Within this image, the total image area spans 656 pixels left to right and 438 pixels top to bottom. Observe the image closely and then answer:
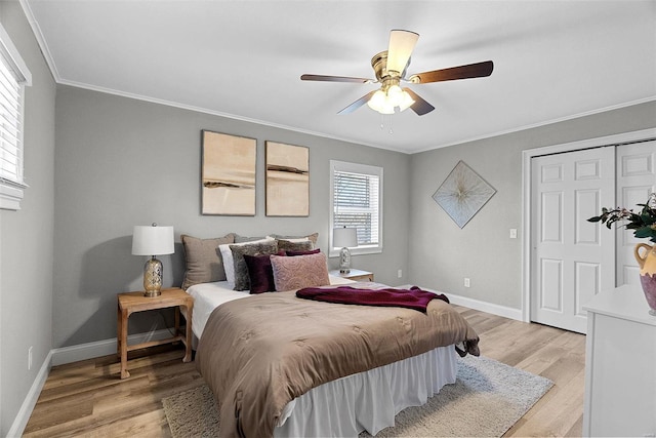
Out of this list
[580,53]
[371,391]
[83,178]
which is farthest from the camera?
[83,178]

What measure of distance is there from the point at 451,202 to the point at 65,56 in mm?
4674

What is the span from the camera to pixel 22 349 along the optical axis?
1.93m

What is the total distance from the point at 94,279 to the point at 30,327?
873 mm

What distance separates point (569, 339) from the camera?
3453 millimetres

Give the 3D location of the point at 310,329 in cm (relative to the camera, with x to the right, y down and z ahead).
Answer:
(-10, 65, 185)

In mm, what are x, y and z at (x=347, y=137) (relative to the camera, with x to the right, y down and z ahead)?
(291, -1178, 4613)

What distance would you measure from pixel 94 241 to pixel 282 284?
179 cm

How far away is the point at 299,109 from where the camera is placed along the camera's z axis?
3.43 meters

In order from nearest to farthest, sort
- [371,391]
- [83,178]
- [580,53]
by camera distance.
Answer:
[371,391]
[580,53]
[83,178]

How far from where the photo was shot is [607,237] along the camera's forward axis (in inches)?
132

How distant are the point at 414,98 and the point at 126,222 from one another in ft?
9.33

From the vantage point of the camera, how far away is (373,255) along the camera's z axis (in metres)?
5.00

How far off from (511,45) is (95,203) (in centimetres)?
366

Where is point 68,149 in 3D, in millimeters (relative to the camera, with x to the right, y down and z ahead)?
(-2308, -619, 2816)

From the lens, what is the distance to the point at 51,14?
1.92 metres

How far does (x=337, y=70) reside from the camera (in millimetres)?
2561

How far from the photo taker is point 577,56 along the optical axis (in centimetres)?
233

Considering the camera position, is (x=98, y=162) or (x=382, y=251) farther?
(x=382, y=251)

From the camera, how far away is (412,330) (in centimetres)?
211

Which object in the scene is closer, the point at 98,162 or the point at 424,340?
the point at 424,340

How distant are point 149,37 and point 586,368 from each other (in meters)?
3.14

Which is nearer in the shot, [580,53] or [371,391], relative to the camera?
[371,391]
